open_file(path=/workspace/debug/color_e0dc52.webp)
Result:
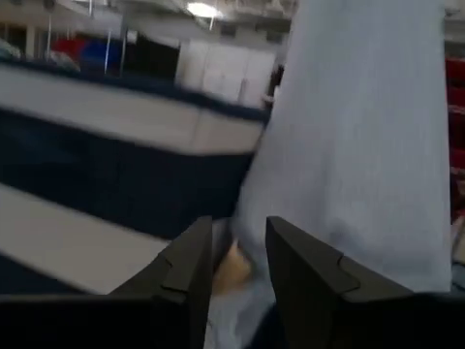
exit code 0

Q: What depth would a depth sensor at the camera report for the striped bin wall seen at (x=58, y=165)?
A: 21.5 cm
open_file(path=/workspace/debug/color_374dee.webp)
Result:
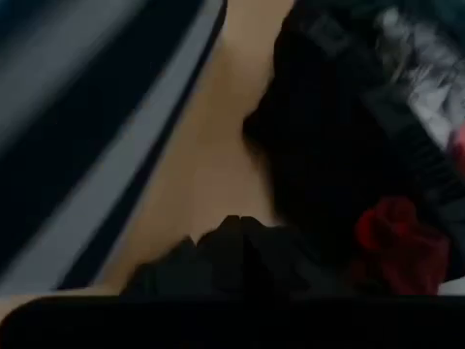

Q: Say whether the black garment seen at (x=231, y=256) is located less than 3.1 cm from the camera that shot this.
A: no
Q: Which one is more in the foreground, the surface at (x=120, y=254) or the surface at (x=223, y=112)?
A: the surface at (x=120, y=254)
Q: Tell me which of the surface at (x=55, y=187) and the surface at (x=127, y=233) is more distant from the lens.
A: the surface at (x=127, y=233)
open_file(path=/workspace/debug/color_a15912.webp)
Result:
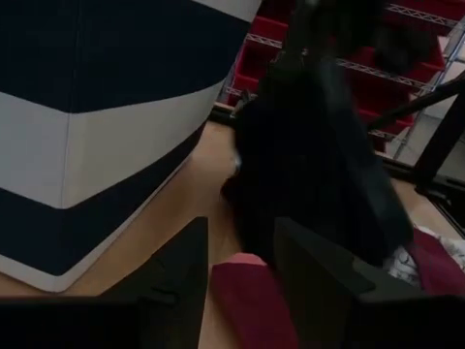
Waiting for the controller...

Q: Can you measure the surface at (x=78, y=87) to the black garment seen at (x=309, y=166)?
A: 25.5 cm
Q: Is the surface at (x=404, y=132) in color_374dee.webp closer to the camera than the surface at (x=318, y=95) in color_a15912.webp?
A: yes
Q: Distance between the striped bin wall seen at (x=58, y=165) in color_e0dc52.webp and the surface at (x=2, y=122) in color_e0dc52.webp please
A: 5.7 cm
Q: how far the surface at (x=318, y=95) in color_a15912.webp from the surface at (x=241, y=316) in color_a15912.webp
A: 22.6 cm
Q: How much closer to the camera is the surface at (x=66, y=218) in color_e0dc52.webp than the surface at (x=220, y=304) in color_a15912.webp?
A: 4.5 cm
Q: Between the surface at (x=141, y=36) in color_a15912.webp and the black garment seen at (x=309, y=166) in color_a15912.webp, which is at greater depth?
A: the black garment seen at (x=309, y=166) in color_a15912.webp
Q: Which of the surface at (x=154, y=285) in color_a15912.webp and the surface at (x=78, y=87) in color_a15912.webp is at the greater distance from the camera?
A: the surface at (x=78, y=87) in color_a15912.webp
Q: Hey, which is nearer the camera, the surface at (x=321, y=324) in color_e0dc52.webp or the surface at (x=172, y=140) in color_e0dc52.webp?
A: the surface at (x=321, y=324) in color_e0dc52.webp
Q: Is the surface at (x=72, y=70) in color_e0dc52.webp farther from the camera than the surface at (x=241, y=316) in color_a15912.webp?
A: no
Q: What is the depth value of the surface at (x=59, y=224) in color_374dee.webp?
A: 16.3 cm
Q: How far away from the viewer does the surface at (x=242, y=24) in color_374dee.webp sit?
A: 42.5 cm
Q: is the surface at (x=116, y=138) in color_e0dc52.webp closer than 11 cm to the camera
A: no
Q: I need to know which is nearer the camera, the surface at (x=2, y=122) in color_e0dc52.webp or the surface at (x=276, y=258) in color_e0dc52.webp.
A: the surface at (x=276, y=258) in color_e0dc52.webp
